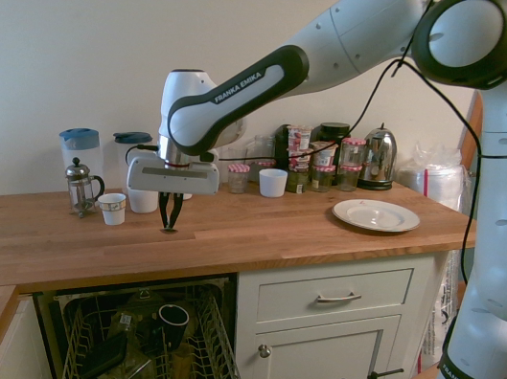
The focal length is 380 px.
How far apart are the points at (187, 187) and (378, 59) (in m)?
0.432
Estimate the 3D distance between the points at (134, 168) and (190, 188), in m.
0.127
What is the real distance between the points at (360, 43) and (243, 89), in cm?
17.4
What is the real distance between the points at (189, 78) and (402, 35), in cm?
35.3
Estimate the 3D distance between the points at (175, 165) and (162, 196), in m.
0.085
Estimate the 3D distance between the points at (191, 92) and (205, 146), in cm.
14.3
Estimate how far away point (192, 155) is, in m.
0.676
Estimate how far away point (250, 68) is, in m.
0.581
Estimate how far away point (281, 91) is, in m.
0.576
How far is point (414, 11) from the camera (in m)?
0.510
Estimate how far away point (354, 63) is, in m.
0.564
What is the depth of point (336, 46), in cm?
55.0
